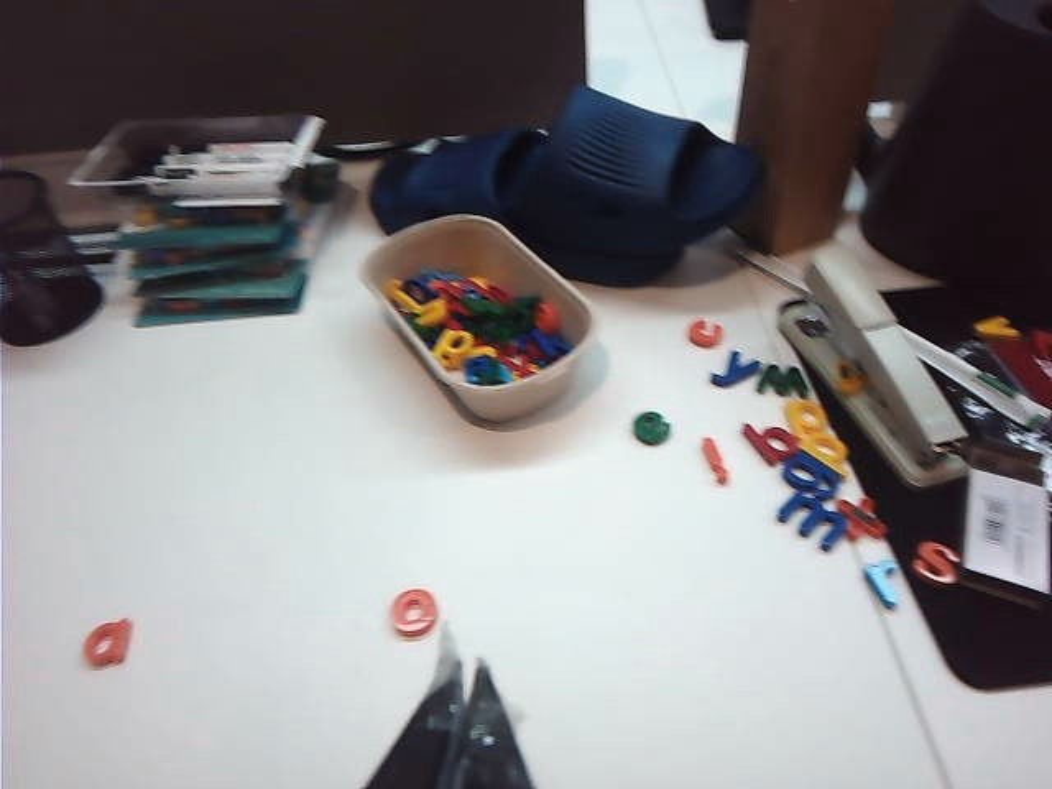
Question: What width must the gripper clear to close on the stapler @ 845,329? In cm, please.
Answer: ~5.2 cm

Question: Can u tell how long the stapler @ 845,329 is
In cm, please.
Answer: ~15.2 cm

